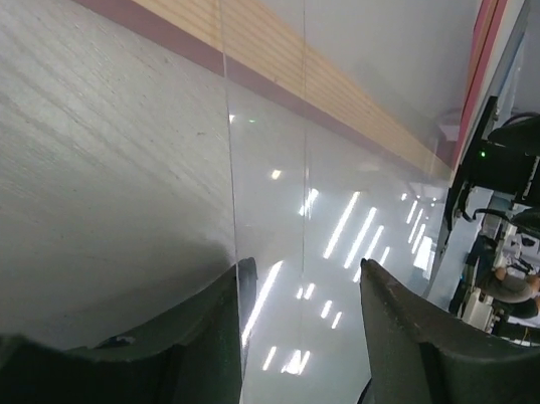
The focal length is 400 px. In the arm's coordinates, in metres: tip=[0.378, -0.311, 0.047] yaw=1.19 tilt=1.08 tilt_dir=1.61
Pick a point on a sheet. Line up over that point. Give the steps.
Sheet: pixel (320, 227)
Spot straight below the gripper: (249, 248)
Offset right in the picture ~ 0.057 m
Offset up in the picture ~ -0.019 m (as if seen from straight overhead; perspective puts the point's pixel above the landing spot)
Picture right, in the arm's axes = (cos(yaw), sin(yaw)) = (cos(1.19), sin(1.19)) = (0.372, 0.928)
Picture up, in the arm's axes = (-sin(yaw), cos(yaw)) = (-0.928, 0.372)
Move = offset right * picture right + offset up * picture up = 0.057 * (0.372, 0.928) + (-0.019) * (-0.928, 0.372) = (0.039, 0.046) m
Target = tip + move = (0.378, -0.311) + (0.039, 0.046) = (0.417, -0.265) m
Distance to move = sqrt(0.039**2 + 0.046**2) = 0.060 m
Lined up before the move (within 0.02 m)? 0.060 >= 0.02, so no
